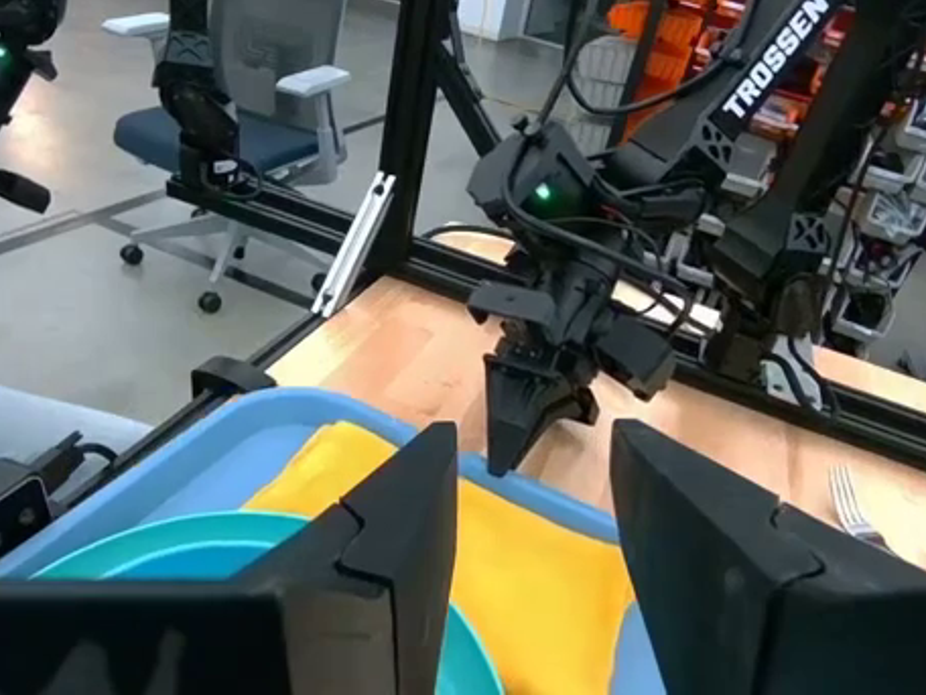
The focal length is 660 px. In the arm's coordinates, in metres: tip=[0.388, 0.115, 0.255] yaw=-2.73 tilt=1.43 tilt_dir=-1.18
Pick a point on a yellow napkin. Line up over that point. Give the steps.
Yellow napkin: pixel (539, 582)
Spot straight below the gripper: below the image
Error right in the image ≈ 0.076 m
Error up in the image ≈ 0.183 m
Image right, in the arm's axes = (cos(yaw), sin(yaw)) = (cos(-2.73), sin(-2.73)) = (-0.916, -0.400)
Image up, in the arm's axes = (-sin(yaw), cos(yaw)) = (0.400, -0.916)
Move = error right × image right + error up × image up = 0.076 × (-0.916, -0.400) + 0.183 × (0.400, -0.916) = (0.004, -0.198) m
New position = tip + move = (0.388, 0.115) + (0.004, -0.198) = (0.392, -0.083) m
Length of the move = √(0.004² + (-0.198)²) = 0.198 m
Already lined up (within 0.02 m)? 0.198 ≥ 0.02, so no
